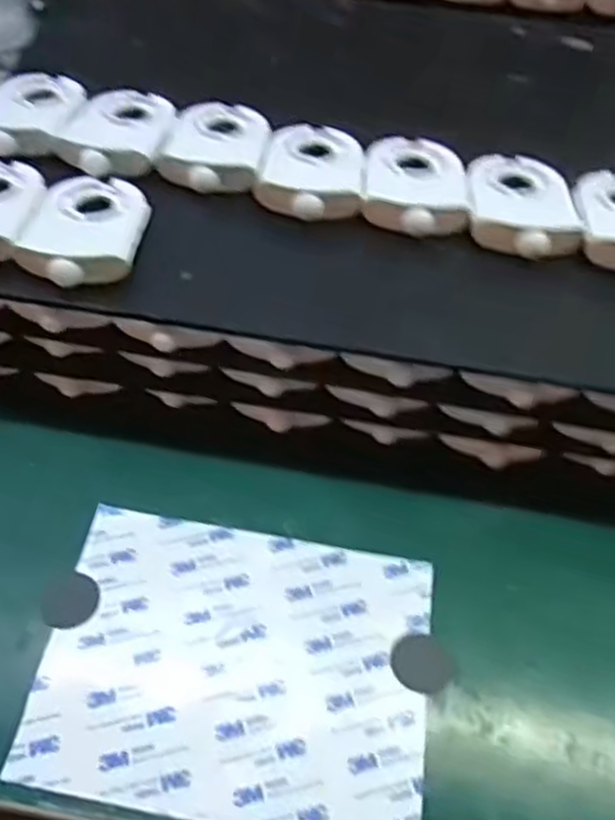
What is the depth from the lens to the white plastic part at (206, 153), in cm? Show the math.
Edges: (160, 148), (265, 147)
Physical size parallel to the image plane ≈ 6.1 cm
Apparent size = √((265 − 160)² + (148 − 147)²) = 105 px
Focal length ≈ 770 px
Distance from the camera = focal length × physical size ÷ apparent size = 770 × 6.1 ÷ 105 = 44.7 cm
